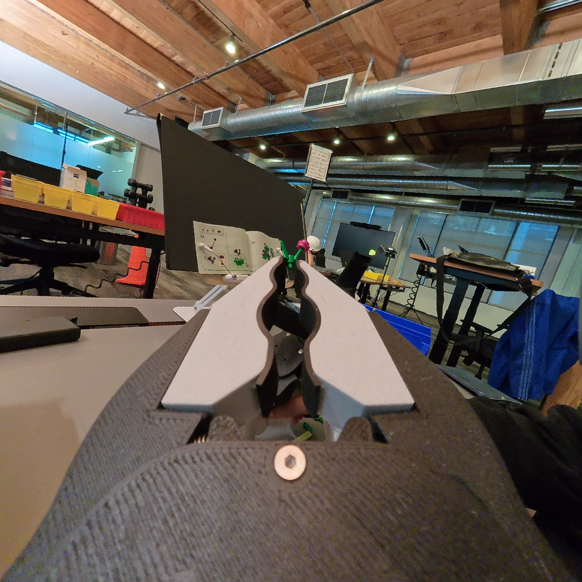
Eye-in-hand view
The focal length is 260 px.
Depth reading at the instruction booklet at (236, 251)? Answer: 56.8 centimeters
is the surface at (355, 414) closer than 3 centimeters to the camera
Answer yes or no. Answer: No
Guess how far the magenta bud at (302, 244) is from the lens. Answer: 16.9 centimeters
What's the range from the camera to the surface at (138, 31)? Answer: 398.6 centimeters
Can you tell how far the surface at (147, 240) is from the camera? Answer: 166.7 centimeters
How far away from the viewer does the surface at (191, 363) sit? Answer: 7.6 centimeters
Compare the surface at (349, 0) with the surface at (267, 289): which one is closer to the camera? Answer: The surface at (267, 289)
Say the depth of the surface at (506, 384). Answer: 182.6 centimeters
